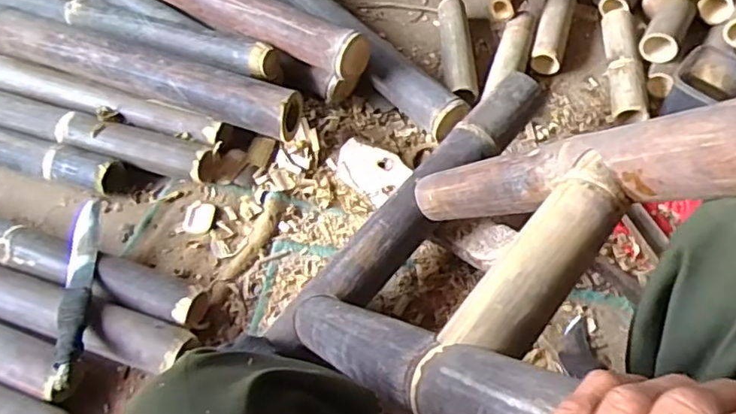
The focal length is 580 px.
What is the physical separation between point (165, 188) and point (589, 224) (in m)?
0.663

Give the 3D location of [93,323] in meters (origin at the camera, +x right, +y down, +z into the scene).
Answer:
(-0.330, 0.139, 0.697)

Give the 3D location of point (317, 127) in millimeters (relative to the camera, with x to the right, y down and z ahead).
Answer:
(-83, -132, 948)

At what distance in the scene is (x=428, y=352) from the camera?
0.385 meters

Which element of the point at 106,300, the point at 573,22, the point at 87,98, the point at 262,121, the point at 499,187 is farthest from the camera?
the point at 573,22

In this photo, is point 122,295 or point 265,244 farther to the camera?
point 265,244

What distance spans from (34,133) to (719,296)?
90.5cm

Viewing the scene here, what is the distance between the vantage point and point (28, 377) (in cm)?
68.9

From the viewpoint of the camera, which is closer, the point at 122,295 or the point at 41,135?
the point at 122,295

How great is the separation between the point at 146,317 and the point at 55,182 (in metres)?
0.305

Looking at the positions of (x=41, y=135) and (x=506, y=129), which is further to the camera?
(x=41, y=135)

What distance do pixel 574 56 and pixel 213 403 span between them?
0.958 meters

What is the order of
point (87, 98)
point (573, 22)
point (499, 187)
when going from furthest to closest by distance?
1. point (573, 22)
2. point (87, 98)
3. point (499, 187)

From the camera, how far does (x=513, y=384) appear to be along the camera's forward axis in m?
0.303

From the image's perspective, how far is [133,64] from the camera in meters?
0.840

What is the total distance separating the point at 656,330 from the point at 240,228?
0.593 metres

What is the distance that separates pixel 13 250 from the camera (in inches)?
29.95

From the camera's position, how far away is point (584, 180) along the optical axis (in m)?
0.433

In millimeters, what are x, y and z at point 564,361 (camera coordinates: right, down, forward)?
(246, 192, 733)

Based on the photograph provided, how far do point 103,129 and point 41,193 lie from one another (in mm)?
136

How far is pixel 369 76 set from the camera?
0.950 m

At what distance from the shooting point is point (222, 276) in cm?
80.0

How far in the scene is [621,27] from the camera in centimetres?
98.1
